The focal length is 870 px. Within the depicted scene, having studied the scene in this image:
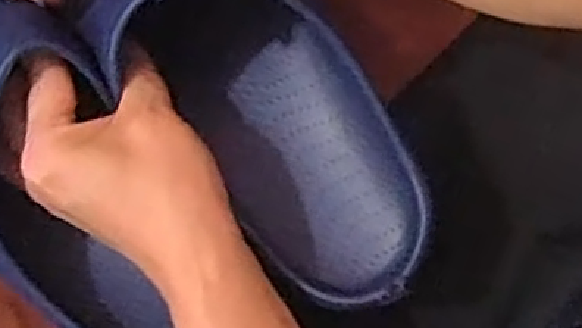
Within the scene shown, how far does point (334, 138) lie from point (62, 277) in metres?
0.147

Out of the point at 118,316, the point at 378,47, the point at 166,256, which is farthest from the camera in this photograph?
the point at 378,47

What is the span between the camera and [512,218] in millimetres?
506

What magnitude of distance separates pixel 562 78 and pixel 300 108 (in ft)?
0.580

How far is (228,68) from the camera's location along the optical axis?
1.460 ft

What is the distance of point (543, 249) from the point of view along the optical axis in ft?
1.631

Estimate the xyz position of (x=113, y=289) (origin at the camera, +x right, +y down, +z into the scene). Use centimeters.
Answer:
(-8.8, 6.2, 43.1)

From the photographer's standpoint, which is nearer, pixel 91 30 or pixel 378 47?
pixel 91 30

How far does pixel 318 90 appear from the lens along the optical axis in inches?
17.10

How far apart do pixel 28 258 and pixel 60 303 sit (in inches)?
1.10

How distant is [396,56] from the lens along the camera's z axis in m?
0.486

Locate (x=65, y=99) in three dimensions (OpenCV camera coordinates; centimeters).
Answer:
(-9.7, -2.8, 37.4)

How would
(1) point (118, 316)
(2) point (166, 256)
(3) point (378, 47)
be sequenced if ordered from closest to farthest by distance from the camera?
(2) point (166, 256), (1) point (118, 316), (3) point (378, 47)

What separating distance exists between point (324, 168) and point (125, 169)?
11.1 centimetres

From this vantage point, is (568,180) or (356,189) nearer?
(356,189)

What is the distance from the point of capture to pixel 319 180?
17.06 inches

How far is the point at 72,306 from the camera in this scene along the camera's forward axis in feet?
1.322

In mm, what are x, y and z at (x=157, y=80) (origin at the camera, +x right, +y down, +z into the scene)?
(-59, -37, 389)

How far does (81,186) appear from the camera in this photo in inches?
14.19

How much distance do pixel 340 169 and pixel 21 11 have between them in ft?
0.544

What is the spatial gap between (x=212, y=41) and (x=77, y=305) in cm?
14.6

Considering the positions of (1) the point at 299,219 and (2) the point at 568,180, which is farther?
(2) the point at 568,180

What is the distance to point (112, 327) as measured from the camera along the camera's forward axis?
409 millimetres
